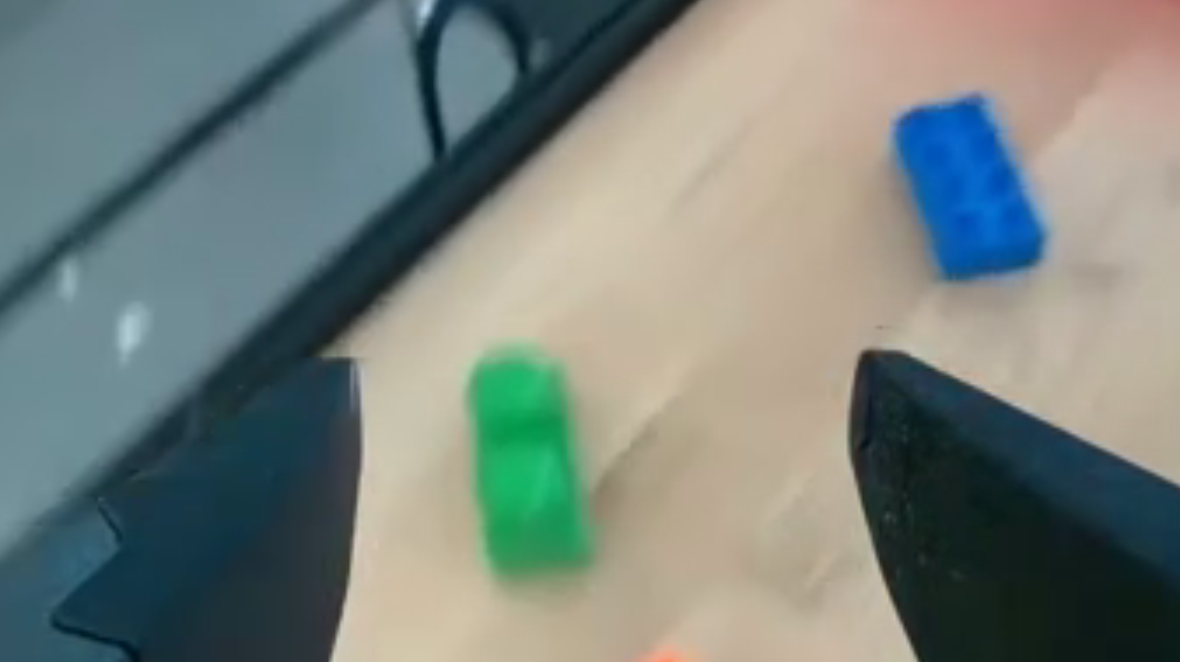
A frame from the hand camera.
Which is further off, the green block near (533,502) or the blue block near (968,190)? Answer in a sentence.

Of the green block near (533,502) and the blue block near (968,190), the camera is farther from the blue block.

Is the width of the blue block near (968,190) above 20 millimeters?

yes

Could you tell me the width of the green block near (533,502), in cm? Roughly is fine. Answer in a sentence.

A grasp on the green block near (533,502) requires a jaw opening of about 3 centimeters.

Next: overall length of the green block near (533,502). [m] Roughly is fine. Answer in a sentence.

Measured end to end, the green block near (533,502) is approximately 0.07 meters.

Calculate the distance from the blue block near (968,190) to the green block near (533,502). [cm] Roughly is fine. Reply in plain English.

Straight-line distance, the blue block near (968,190) to the green block near (533,502): 18 centimeters.

